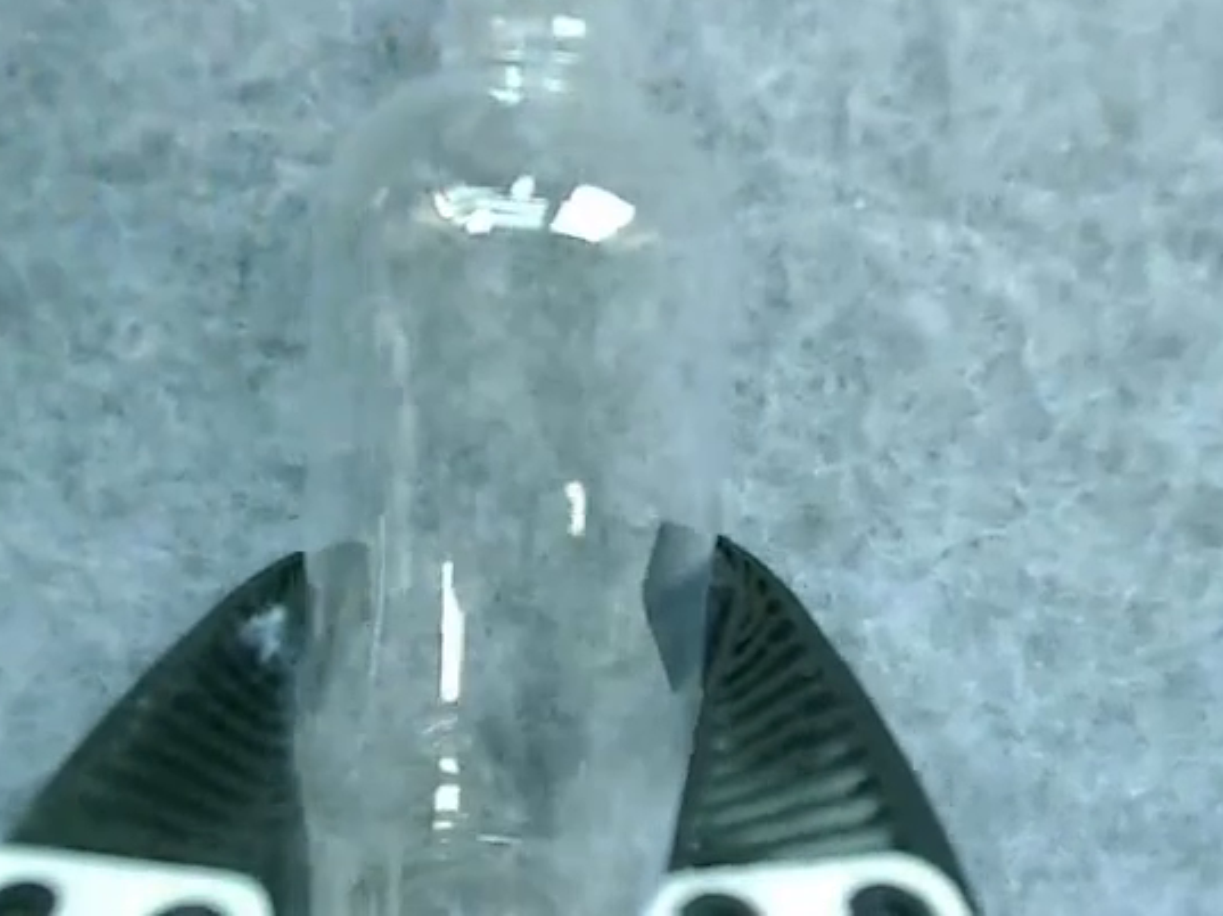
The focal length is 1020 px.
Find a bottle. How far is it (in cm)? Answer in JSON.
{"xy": [520, 358], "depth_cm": 11.5}
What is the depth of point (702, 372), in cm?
12.3
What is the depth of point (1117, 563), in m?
0.13
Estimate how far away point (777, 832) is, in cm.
8.1
